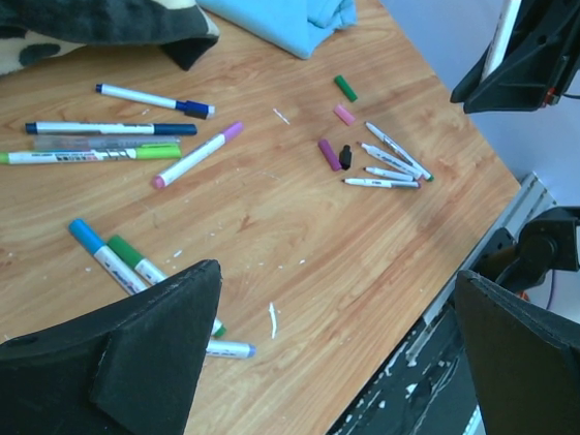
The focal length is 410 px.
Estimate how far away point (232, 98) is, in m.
0.466
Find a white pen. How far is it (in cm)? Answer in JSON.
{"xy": [383, 136], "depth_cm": 57.3}
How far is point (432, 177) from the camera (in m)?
0.595
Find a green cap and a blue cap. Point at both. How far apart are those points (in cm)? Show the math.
Green cap: at (118, 245), depth ≈ 33.3 cm
Blue cap: at (81, 230), depth ≈ 32.0 cm
Difference in the image plane ≈ 2.6 cm
Depth difference = 33.3 − 32.0 = 1.3 cm
Straight-line distance = √(difference in the image plane² + depth difference²) = √(2.6² + 1.3²) = 2.9 cm
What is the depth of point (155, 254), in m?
0.352
